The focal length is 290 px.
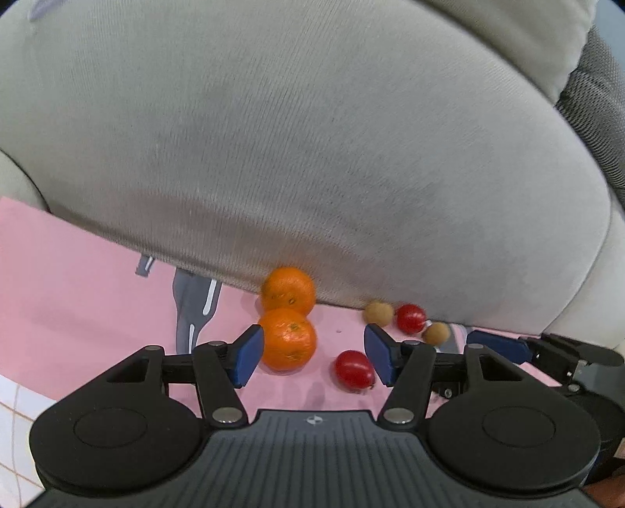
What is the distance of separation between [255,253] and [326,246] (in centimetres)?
5.8

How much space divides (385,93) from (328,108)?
42mm

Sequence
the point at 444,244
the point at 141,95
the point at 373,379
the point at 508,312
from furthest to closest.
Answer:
the point at 508,312 > the point at 444,244 > the point at 373,379 > the point at 141,95

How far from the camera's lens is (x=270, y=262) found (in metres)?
0.242

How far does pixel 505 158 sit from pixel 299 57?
0.194 m

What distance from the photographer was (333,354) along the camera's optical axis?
9.08 inches

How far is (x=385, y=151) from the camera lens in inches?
7.82

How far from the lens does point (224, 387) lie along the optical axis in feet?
0.239

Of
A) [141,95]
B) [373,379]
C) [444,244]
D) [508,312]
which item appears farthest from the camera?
[508,312]

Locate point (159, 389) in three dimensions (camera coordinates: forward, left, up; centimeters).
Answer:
(6.5, 4.2, -3.5)

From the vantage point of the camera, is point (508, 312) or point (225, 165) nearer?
point (225, 165)

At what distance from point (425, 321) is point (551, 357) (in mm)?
146

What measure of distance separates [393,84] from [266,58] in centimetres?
8.9

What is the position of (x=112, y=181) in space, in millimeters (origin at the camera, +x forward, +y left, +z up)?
(184, 160, 62)

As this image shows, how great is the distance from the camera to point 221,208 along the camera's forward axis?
20.8 cm

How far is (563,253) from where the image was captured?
0.284 metres

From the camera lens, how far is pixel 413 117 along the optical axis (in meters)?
0.188

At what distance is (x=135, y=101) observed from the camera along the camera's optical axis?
0.505 ft

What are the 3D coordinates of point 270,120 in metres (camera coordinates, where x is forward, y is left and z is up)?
(0.178, 0.030, 0.093)

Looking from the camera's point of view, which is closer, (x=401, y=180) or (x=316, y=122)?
(x=316, y=122)

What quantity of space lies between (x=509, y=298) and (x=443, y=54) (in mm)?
288

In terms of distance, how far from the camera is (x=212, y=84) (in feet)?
0.523
